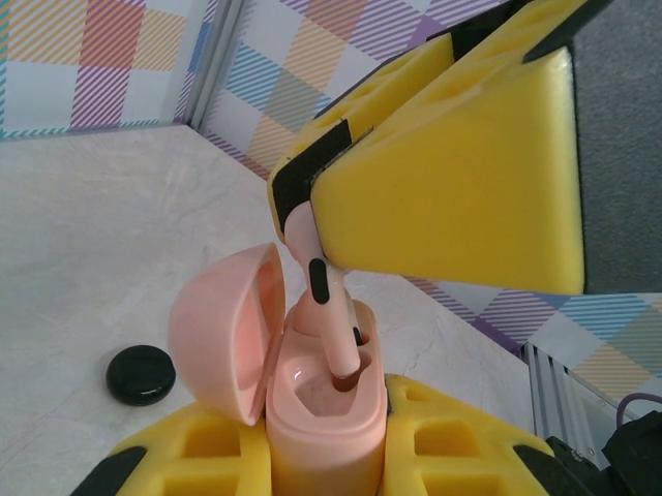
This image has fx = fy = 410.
Tell me the distance between the camera and the case seen at [321, 429]. No need to be exact.
Answer:
about 6 centimetres
Compute the depth of the spot at [519, 374] in camera coordinates. No need to be exact.
Answer:
about 60 centimetres
Does the spot at [333, 220] appear deeper in the image than the spot at [259, 44]? Return a boolean.
Answer:
false
In terms of depth, which comes first from the camera: the spot at [134, 350] or the spot at [424, 336]?
Answer:
the spot at [134, 350]
